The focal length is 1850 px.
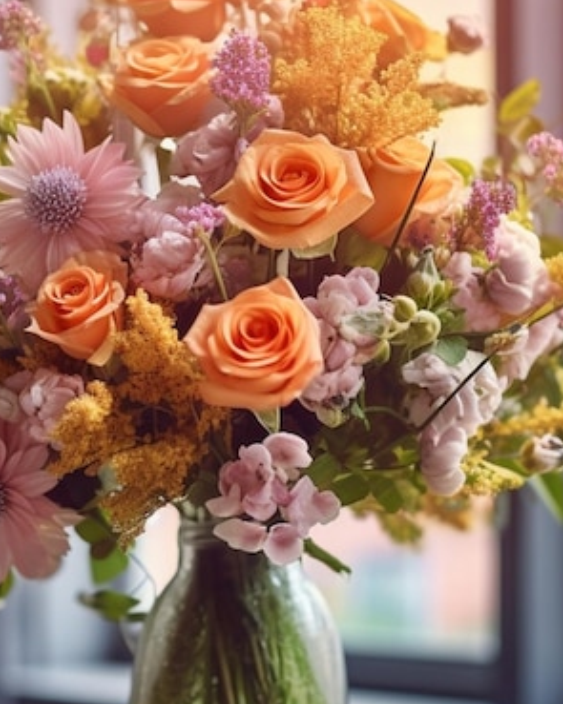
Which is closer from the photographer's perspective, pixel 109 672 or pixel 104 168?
pixel 104 168

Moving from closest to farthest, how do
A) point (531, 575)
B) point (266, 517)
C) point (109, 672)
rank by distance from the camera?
point (266, 517) < point (531, 575) < point (109, 672)

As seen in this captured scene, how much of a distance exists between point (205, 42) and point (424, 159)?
8.3 inches

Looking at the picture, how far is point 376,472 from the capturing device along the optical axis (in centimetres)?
131

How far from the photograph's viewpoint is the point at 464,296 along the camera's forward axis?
1276 mm

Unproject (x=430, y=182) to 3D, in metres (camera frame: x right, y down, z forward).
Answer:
(0.10, -0.12, 1.28)

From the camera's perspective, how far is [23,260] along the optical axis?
4.17ft

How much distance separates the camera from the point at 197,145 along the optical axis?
1289 millimetres

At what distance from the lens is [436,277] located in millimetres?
1262

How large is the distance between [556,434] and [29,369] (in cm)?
45

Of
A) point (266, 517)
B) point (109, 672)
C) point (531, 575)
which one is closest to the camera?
point (266, 517)

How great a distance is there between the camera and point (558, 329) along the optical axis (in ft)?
4.57

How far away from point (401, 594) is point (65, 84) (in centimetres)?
128

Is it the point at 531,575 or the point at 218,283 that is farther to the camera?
the point at 531,575

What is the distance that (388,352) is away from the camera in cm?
124

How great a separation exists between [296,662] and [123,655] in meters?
1.26

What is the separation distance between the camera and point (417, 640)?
247cm

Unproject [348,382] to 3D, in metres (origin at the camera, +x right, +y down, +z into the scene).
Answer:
(0.04, 0.02, 1.21)

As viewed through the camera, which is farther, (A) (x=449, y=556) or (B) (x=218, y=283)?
(A) (x=449, y=556)

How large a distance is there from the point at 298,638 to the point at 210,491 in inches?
6.5

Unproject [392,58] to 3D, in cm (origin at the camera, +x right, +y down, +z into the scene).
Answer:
(8, -21, 135)

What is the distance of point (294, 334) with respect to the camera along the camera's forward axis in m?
1.16

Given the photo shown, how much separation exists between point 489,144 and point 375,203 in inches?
44.4
